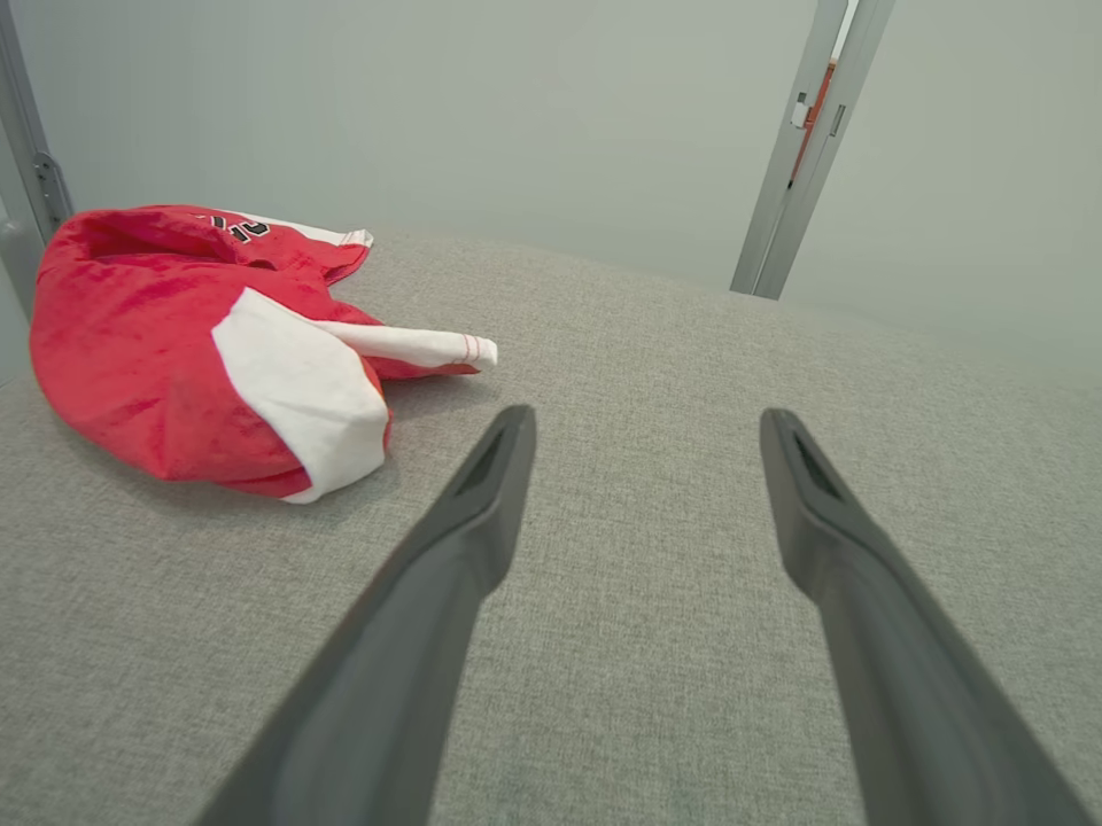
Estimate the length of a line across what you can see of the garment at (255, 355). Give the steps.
True size ≈ 16.0 cm
Edge pixels: (33, 322), (406, 378)
Size in the image = √((406 − 33)² + (378 − 322)²) = 377 px
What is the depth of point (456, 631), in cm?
7.2
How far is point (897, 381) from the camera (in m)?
0.38
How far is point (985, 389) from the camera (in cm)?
39.7
